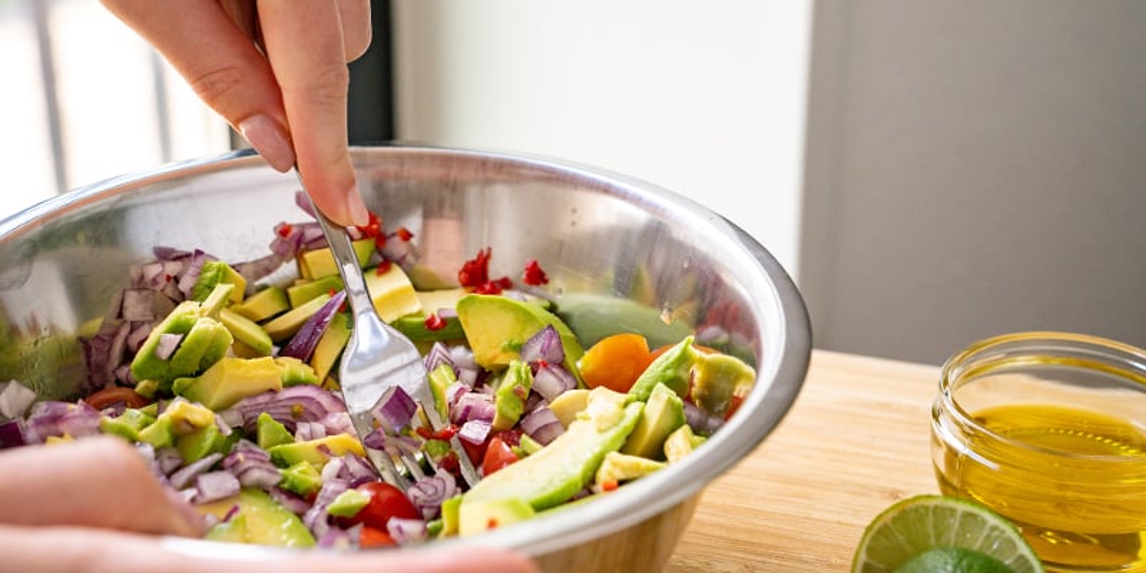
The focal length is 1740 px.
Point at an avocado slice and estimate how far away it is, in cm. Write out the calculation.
Position in the image: (557, 461)
Edges: (459, 532), (643, 404)
Size in pixels = √((643 - 459)² + (532 - 404)²) = 224 px
Physical size ≈ 5.9 cm
Distance from the camera = focal length × physical size / size in pixels = 1740 × 5.9 / 224 = 45.8 cm
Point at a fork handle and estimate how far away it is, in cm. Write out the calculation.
Position in the image: (343, 261)
Edges: (308, 194), (366, 311)
Size in pixels = √((366 - 308)² + (311 - 194)²) = 131 px
Physical size ≈ 3.9 cm
Distance from the camera = focal length × physical size / size in pixels = 1740 × 3.9 / 131 = 51.8 cm
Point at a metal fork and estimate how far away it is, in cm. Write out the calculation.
Position in the image: (378, 361)
Edges: (295, 172), (419, 470)
Size in pixels = √((419 - 295)² + (470 - 172)²) = 323 px
Physical size ≈ 9.5 cm
Distance from the camera = focal length × physical size / size in pixels = 1740 × 9.5 / 323 = 51.2 cm
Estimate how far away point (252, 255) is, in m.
0.568
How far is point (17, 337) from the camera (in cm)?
51.4
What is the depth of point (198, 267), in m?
0.548
